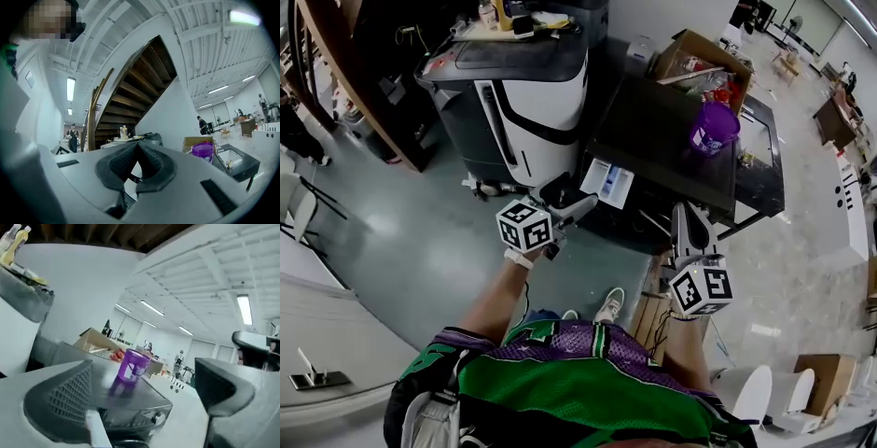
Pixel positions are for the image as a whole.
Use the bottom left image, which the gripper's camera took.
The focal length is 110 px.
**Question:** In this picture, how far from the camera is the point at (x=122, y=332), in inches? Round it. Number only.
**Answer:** 291

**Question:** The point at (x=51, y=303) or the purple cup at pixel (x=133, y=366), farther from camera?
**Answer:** point at (x=51, y=303)

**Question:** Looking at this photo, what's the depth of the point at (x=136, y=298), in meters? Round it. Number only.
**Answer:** 4.53

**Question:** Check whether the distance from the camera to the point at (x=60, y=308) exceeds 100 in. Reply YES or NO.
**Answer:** NO

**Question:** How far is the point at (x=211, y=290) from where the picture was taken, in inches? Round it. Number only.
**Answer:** 82

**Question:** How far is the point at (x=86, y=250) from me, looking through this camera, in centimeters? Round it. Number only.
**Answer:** 125

